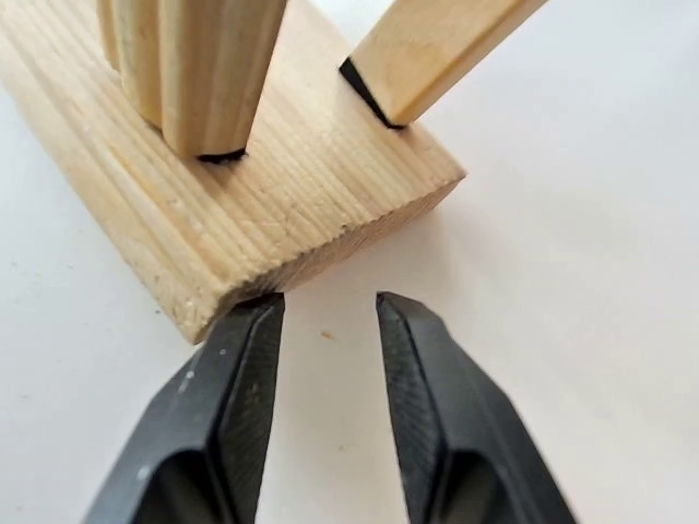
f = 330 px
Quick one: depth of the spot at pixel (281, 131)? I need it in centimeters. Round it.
11

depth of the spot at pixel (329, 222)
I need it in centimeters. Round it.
10

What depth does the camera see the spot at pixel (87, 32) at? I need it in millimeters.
104

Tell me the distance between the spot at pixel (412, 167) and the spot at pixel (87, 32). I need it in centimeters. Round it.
12

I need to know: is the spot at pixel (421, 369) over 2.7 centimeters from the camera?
Yes.

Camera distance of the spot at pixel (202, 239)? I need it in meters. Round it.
0.08

